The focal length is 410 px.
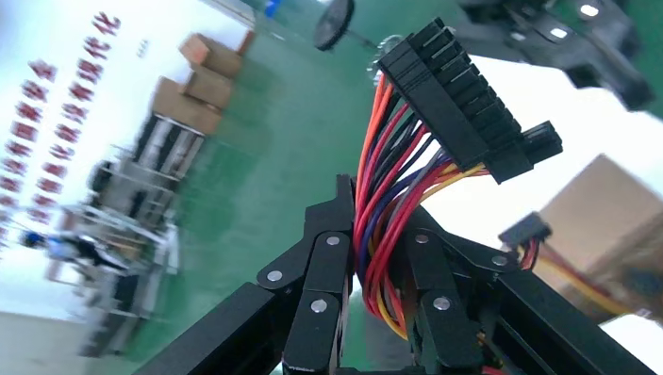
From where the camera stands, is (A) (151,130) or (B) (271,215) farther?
(A) (151,130)

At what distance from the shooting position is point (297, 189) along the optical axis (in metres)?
2.828

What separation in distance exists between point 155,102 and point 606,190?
4232mm

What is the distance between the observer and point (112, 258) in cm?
398.1

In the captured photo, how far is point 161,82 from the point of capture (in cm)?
399.5

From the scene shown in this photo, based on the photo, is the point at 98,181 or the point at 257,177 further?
the point at 98,181

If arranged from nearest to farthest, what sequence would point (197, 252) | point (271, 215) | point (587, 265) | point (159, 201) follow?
point (587, 265) < point (271, 215) < point (197, 252) < point (159, 201)

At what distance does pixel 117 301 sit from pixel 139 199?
1099mm

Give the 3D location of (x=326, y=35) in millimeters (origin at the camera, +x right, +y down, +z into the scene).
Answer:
(-22, -679, 1815)

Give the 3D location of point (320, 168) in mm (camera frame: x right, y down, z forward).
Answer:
(-76, -130, 2732)

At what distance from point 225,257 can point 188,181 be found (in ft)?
5.507

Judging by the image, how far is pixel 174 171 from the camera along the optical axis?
4.576 meters

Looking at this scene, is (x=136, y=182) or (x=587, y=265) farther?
(x=136, y=182)

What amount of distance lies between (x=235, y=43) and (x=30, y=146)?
86.22 inches

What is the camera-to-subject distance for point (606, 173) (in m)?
0.441

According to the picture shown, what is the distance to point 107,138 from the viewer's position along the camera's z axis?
4098 millimetres

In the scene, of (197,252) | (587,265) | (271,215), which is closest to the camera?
(587,265)

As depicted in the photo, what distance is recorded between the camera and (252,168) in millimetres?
3512

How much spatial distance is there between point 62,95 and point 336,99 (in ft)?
8.734

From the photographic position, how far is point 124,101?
157.14 inches

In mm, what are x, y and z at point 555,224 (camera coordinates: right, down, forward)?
(254, 42, 467)

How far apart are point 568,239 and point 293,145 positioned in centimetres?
275.9

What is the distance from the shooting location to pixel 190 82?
407.8 centimetres
